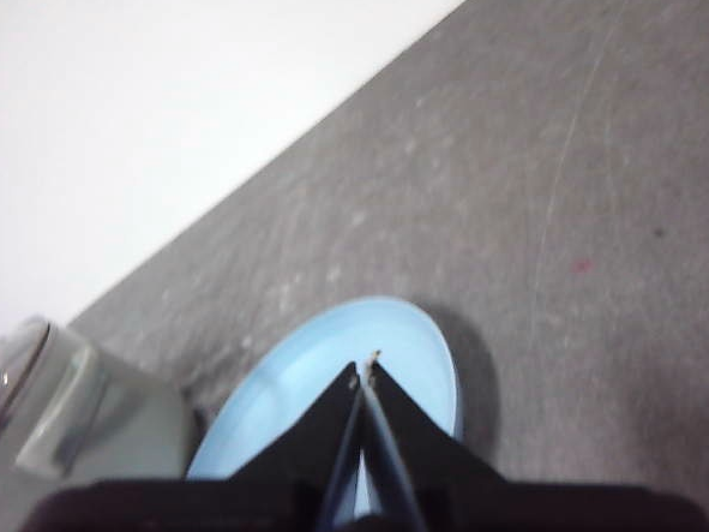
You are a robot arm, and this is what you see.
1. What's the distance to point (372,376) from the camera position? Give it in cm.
11.7 cm
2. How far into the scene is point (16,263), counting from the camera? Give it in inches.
38.2 in
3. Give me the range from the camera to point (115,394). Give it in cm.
32.4 cm
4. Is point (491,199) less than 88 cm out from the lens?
Yep
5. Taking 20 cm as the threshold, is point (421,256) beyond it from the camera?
Yep
